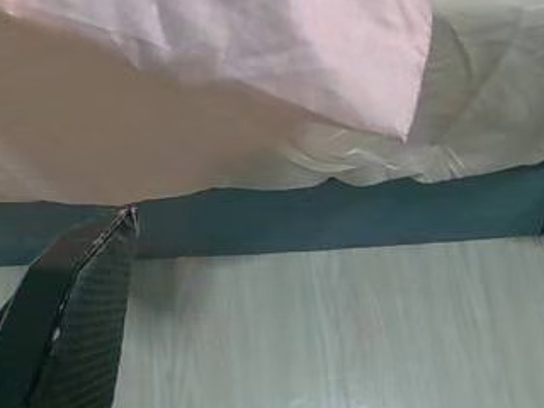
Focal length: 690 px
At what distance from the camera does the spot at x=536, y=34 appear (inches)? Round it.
roughly 18 inches
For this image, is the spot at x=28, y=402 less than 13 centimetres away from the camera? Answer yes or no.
yes
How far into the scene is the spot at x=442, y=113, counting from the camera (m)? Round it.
roughly 0.53 metres
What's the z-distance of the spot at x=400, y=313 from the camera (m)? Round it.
roughly 0.77 metres
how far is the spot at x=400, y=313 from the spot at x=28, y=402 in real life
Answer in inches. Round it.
roughly 28 inches
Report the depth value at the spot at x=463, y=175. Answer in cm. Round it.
roughly 61 centimetres
